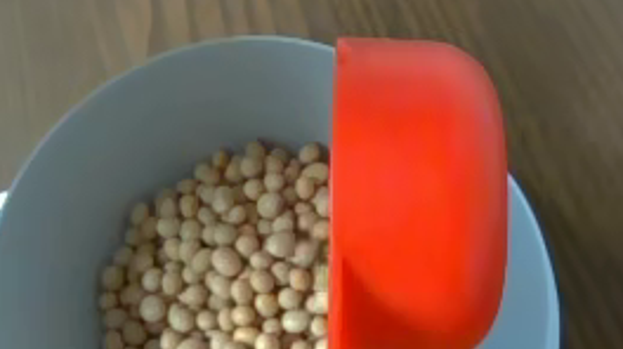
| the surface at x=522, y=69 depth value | 284 millimetres. |
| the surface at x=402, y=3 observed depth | 304 millimetres. |
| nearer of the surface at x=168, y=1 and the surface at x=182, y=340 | The surface at x=182, y=340. |
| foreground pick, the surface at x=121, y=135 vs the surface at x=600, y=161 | The surface at x=121, y=135. |
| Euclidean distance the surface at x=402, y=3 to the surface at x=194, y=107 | 120 millimetres. |
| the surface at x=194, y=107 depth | 218 millimetres. |
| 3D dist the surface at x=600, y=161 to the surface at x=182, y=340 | 156 millimetres. |
